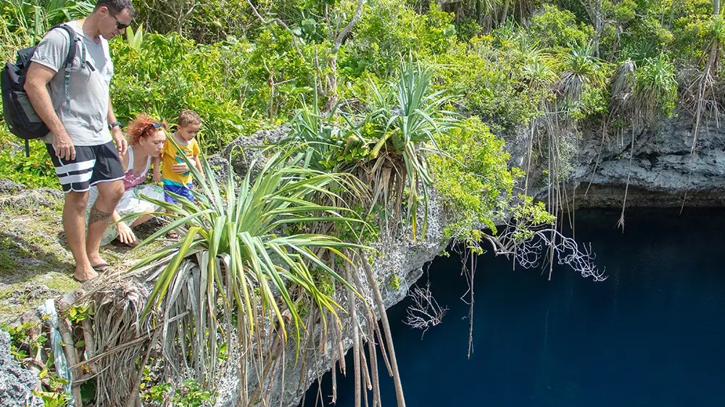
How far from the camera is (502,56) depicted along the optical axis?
33.5ft

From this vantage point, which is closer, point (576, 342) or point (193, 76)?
point (193, 76)

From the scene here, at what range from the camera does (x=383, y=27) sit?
8.59m

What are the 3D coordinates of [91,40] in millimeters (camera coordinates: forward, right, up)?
(3760, -1433, 896)

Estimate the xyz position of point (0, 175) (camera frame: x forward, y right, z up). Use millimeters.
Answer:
(5860, -2879, 255)

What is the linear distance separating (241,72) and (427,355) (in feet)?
16.9

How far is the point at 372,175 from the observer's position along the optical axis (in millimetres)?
4215

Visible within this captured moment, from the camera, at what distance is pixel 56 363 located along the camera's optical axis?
12.3ft

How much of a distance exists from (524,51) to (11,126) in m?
8.97

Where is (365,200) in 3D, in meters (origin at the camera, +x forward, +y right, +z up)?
(4.25, 0.04, 0.03)

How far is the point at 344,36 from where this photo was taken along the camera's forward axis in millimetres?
8158

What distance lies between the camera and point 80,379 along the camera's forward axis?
3.94 m

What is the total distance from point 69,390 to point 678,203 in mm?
15158

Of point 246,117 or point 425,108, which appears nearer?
point 425,108

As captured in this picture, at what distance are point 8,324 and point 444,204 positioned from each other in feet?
15.7

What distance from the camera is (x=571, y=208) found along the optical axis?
15108mm

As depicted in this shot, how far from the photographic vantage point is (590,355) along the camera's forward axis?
10.3 metres

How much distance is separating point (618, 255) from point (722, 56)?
4.64 metres

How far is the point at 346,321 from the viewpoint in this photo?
5.52m

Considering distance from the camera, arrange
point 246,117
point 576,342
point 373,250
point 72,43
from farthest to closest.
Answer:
point 576,342 > point 246,117 > point 373,250 > point 72,43

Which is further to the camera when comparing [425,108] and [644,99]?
[644,99]

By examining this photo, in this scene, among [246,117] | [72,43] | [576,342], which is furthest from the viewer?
[576,342]

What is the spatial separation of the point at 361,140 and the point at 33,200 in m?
2.60
